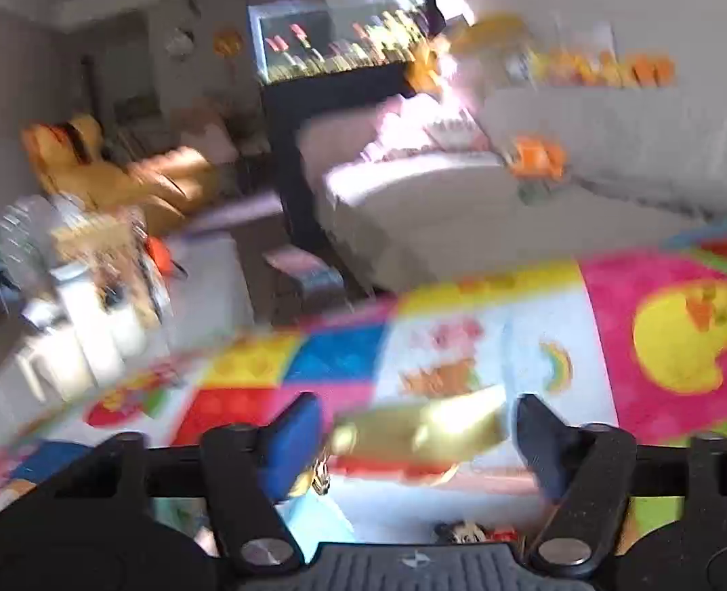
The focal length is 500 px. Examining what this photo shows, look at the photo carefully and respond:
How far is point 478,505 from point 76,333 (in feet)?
2.389

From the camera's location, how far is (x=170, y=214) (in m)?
2.023

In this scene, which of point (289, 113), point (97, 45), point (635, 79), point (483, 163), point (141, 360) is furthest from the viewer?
point (97, 45)

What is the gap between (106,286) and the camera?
830mm

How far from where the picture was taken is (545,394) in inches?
14.97

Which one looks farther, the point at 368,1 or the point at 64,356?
the point at 368,1

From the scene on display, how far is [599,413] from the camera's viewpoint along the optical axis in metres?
0.348

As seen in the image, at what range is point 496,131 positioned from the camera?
68.21 inches

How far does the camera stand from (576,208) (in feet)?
3.630

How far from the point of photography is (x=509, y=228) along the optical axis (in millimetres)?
1091

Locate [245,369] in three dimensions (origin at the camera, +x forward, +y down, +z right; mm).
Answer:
(510, 75, -122)

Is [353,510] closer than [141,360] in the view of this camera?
Yes

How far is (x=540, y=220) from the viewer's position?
1095 mm

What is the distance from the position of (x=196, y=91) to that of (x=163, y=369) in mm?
5036

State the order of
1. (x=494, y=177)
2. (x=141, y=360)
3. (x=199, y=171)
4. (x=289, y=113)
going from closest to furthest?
1. (x=141, y=360)
2. (x=494, y=177)
3. (x=289, y=113)
4. (x=199, y=171)

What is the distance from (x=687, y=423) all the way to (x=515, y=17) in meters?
1.846

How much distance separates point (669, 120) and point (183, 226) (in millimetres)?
1898

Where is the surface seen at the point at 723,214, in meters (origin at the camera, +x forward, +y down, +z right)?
(0.834, -0.164, 0.732)

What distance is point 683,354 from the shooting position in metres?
0.349

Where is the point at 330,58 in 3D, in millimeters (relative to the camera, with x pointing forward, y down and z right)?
(2310, -1165, -184)

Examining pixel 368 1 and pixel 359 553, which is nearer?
pixel 359 553

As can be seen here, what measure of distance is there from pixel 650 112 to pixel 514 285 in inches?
33.24

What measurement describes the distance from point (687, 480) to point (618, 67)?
149.4cm
